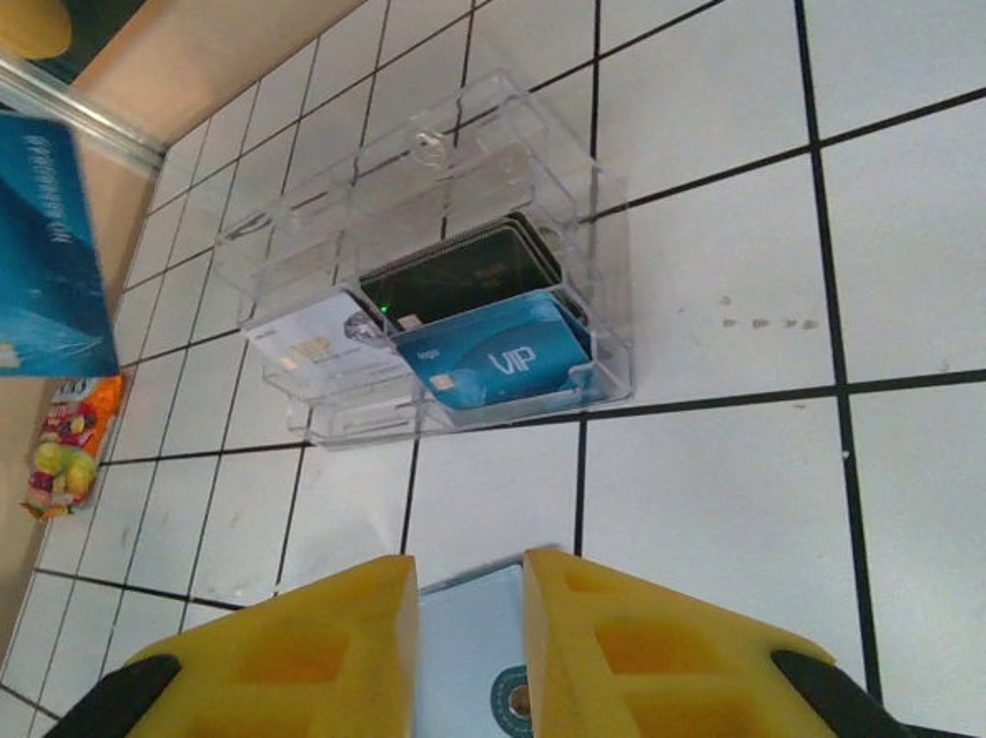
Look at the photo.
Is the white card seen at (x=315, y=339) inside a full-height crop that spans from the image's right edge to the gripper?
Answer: No
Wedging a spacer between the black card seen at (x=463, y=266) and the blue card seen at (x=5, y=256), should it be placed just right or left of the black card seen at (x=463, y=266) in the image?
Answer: Left
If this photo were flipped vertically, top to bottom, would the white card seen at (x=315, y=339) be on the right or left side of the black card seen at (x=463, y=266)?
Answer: Left
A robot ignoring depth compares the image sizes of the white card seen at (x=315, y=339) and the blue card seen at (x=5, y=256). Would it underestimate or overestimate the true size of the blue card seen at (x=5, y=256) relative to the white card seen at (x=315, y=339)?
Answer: Overestimate
